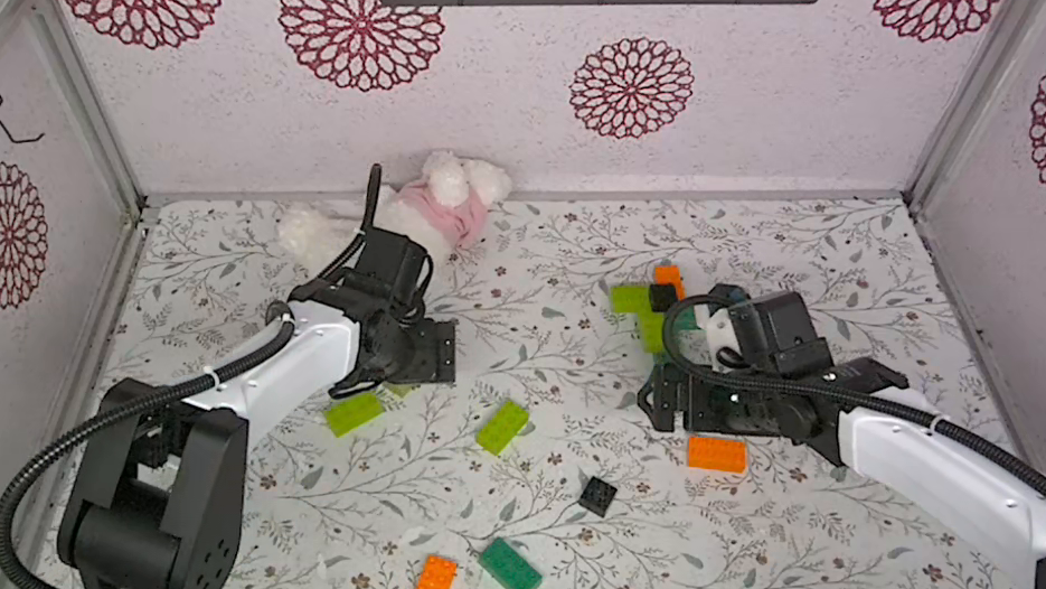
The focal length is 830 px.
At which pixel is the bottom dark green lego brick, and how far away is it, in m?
(508, 567), 0.877 m
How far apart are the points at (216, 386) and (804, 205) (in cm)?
96.8
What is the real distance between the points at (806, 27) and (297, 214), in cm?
70.5
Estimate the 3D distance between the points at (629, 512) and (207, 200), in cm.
75.3
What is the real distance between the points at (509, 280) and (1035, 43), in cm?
72.2
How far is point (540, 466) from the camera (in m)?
0.965
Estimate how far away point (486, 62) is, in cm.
110.6
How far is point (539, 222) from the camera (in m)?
1.216
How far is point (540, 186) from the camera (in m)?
1.273
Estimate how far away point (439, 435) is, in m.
0.995
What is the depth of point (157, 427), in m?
0.538
